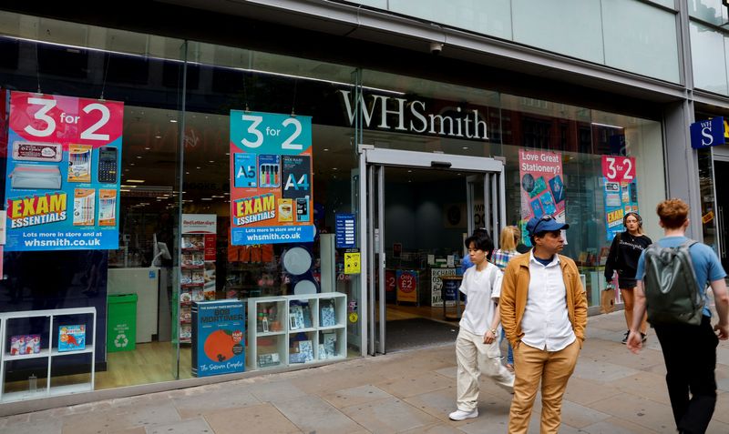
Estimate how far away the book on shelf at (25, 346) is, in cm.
500.8
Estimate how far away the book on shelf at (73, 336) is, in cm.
518.8
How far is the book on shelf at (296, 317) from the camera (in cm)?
629.7
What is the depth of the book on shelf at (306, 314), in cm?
640.6
